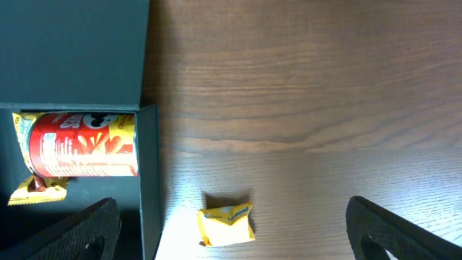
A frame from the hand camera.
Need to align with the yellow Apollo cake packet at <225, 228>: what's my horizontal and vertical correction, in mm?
Go 5 millimeters left and 166 millimeters down.
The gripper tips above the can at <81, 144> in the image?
No.
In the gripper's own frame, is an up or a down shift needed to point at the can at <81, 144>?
Go down.
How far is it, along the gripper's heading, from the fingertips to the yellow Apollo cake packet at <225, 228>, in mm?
The yellow Apollo cake packet at <225, 228>: 144 millimeters.
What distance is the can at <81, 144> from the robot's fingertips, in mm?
It measures 189 millimeters.
